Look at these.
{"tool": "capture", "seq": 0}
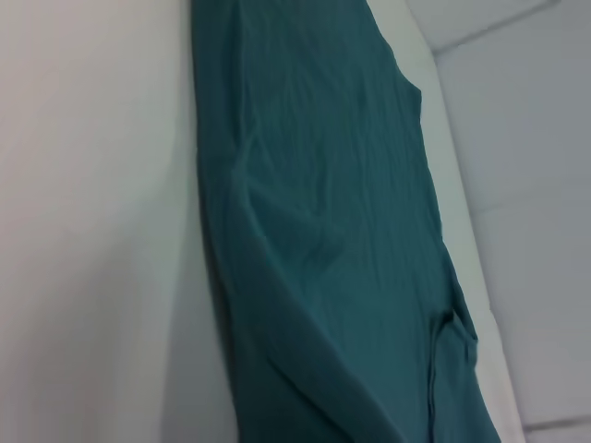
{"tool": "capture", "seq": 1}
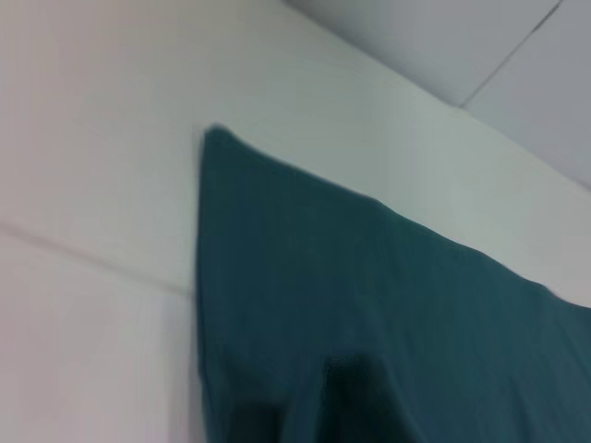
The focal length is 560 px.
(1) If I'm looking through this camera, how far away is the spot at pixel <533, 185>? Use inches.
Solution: 32.0 inches
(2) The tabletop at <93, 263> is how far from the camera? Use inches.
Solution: 12.2 inches
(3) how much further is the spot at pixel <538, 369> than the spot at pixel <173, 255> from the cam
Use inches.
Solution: 5.8 inches
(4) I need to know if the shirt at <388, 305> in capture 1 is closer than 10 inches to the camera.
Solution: no
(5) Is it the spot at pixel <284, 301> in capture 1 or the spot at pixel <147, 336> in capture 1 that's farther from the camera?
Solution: the spot at pixel <284, 301> in capture 1
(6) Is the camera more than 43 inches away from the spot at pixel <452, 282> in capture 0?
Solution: no
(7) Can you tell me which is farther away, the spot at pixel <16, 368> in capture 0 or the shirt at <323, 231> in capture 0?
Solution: the shirt at <323, 231> in capture 0
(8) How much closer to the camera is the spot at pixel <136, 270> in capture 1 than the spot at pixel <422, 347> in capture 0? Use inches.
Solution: 7.2 inches
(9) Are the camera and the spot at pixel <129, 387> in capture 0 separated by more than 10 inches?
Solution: no
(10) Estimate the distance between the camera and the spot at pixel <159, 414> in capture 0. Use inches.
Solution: 8.2 inches
